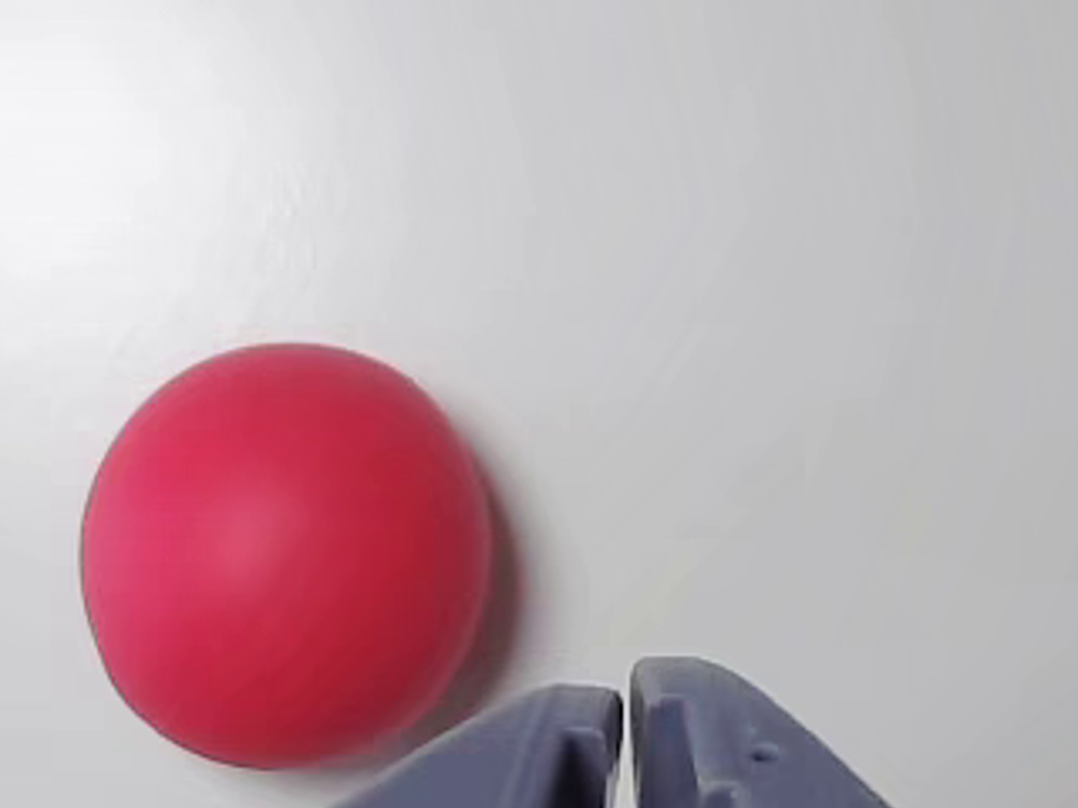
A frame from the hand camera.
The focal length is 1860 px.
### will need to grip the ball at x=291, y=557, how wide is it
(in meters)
It measures about 0.056 m.

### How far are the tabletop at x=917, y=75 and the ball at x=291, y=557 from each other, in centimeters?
About 14.1 cm apart.

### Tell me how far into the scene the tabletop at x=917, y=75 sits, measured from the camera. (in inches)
Its depth is about 12.0 in.

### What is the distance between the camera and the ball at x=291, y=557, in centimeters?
Its depth is about 23.3 cm.

